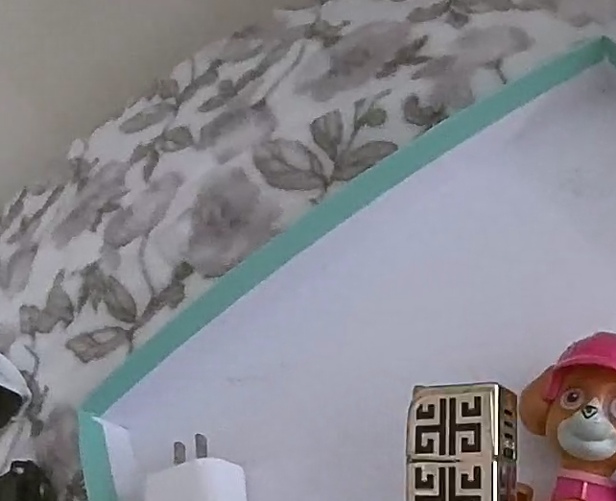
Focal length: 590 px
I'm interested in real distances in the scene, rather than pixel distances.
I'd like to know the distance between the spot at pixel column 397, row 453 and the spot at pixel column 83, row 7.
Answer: 0.441 m
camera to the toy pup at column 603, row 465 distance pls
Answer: 0.135 m
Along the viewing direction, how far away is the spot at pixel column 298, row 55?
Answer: 0.371 m
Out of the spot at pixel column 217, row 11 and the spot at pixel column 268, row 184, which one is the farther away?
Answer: The spot at pixel column 217, row 11
